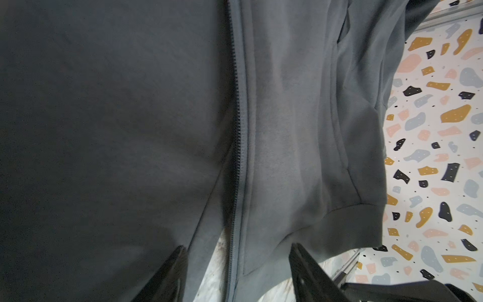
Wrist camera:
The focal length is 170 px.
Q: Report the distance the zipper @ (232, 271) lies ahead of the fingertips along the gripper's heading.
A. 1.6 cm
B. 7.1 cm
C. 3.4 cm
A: A.
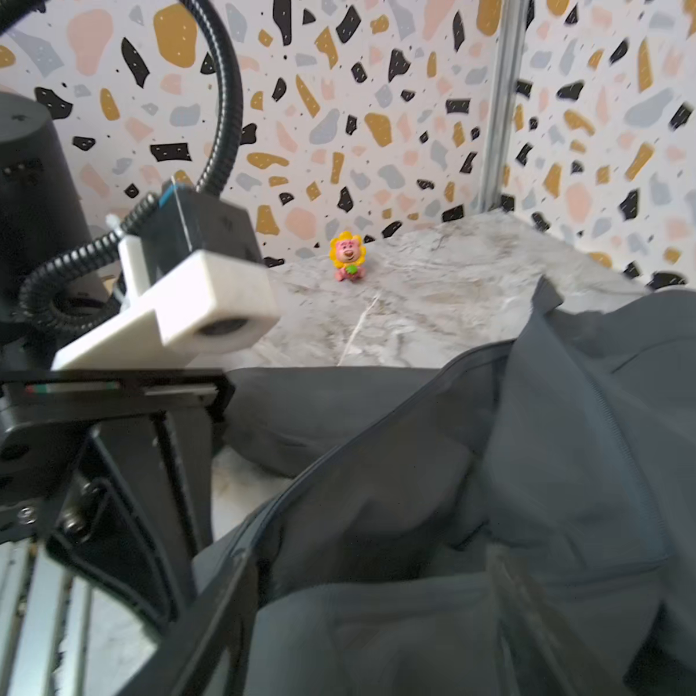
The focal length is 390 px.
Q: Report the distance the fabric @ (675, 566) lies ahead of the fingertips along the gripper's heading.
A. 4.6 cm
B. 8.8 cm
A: B.
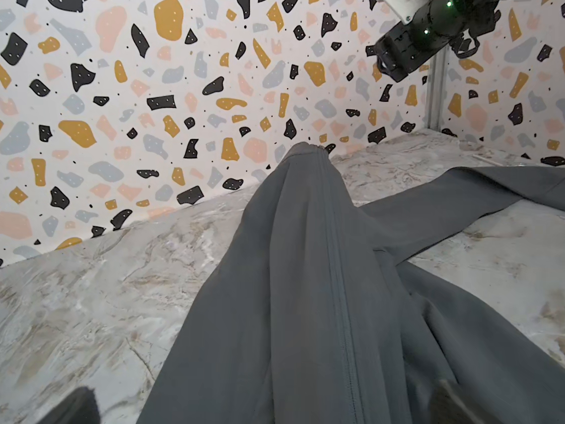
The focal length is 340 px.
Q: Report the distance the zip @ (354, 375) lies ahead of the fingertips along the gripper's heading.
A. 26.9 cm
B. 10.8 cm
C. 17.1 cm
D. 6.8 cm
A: B.
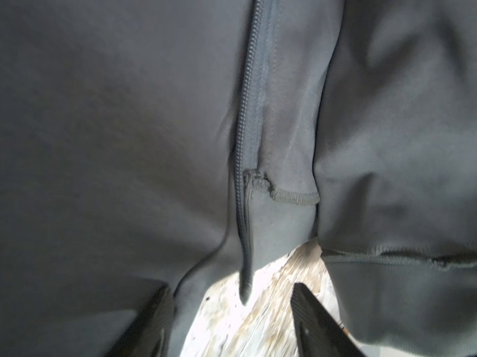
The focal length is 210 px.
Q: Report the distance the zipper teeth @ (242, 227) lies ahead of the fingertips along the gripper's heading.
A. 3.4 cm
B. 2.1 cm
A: A.
